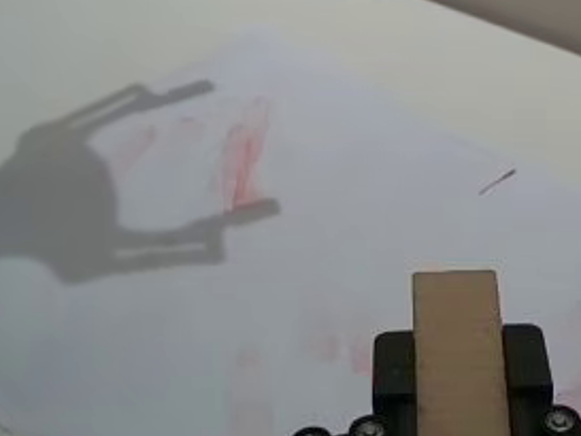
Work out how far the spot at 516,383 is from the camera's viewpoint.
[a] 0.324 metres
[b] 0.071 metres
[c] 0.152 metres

c

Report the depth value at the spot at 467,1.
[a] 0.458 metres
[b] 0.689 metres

a

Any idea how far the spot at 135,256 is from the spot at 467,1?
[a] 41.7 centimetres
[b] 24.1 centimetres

b

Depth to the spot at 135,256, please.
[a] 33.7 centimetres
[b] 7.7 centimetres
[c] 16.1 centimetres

a

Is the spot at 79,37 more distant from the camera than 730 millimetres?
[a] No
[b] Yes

a

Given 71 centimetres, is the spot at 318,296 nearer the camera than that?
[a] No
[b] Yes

b

